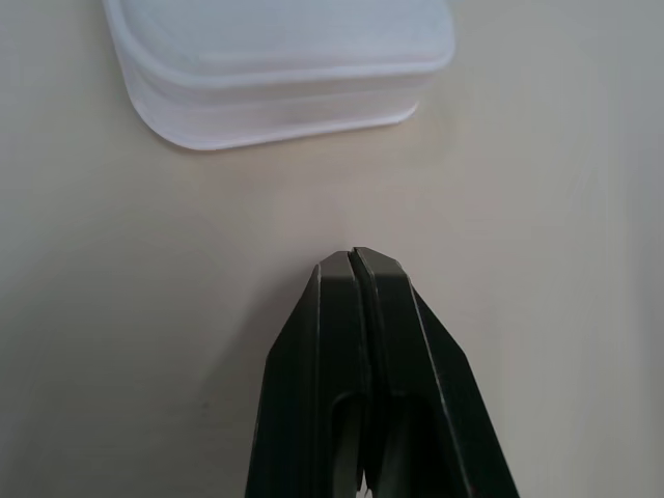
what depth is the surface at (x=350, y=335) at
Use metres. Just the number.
0.06

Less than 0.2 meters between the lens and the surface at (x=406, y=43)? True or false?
true

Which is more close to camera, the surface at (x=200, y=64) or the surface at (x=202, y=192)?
surface at (x=200, y=64)

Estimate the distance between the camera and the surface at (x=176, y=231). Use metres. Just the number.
0.09

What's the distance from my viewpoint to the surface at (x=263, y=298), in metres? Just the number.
0.09

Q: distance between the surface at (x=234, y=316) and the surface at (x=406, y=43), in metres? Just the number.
0.07

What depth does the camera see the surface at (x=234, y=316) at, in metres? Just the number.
0.09

